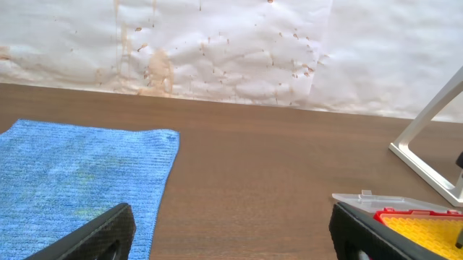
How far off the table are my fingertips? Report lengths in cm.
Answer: 16.8 cm
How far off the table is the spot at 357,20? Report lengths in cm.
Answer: 22.9 cm
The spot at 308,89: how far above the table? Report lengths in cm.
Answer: 5.5 cm
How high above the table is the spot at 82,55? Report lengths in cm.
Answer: 8.5 cm
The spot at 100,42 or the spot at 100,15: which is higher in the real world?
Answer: The spot at 100,15
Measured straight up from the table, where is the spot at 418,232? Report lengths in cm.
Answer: 4.3 cm
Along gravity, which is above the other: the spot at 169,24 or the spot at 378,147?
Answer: The spot at 169,24
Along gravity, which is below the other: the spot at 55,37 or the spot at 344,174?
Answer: The spot at 344,174
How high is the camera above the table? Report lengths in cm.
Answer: 24.7 cm
